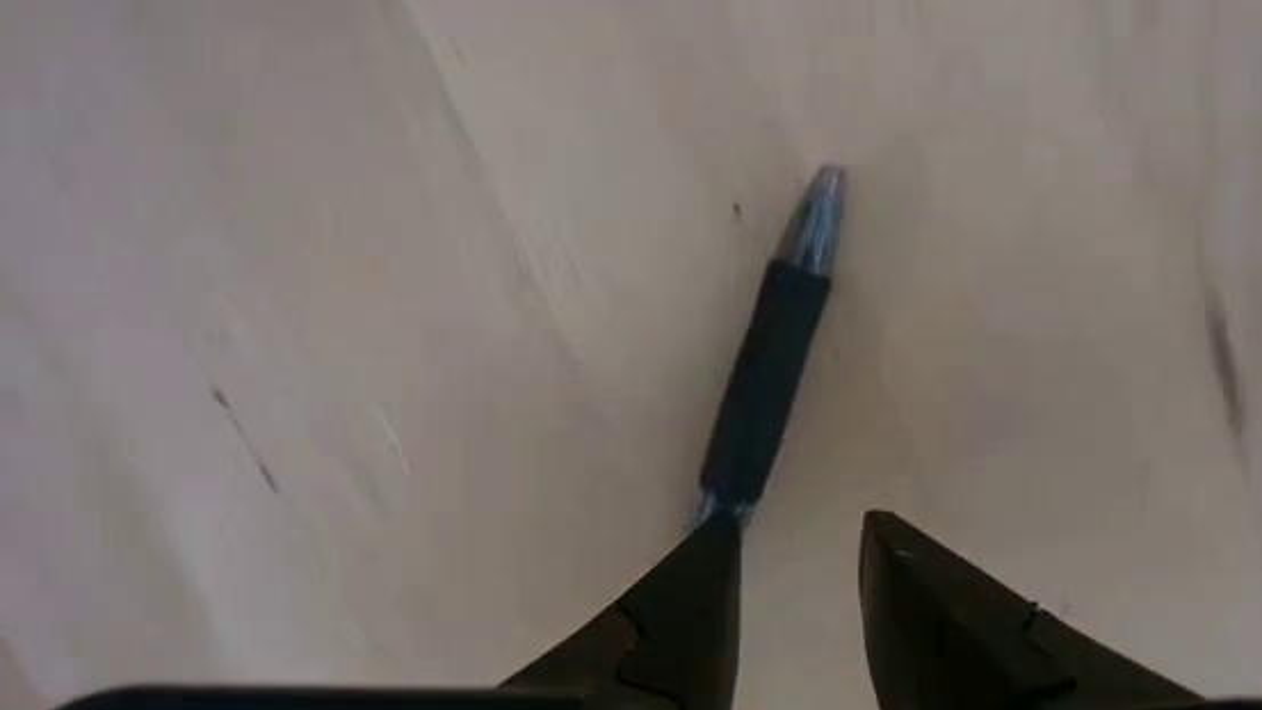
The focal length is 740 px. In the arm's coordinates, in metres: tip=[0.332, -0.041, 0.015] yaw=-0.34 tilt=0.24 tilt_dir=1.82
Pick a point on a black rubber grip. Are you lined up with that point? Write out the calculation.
Black rubber grip: at (758, 400)
Spot straight below the gripper: (811, 504)
Gap right in the picture ≈ -0.009 m
Gap up in the picture ≈ 0.019 m
Picture right, in the arm's axes = (cos(yaw), sin(yaw)) = (cos(-0.34), sin(-0.34)) = (0.943, -0.333)
Picture up, in the arm's axes = (-sin(yaw), cos(yaw)) = (0.333, 0.943)
Move = gap right × picture right + gap up × picture up = -0.009 × (0.943, -0.333) + 0.019 × (0.333, 0.943) = (-0.002, 0.021) m
New position = tip + move = (0.332, -0.041) + (-0.002, 0.021) = (0.330, -0.020) m
Length of the move = √((-0.002)² + 0.021²) = 0.021 m
Lined up (within 0.02 m)? 0.021 ≥ 0.02, so no
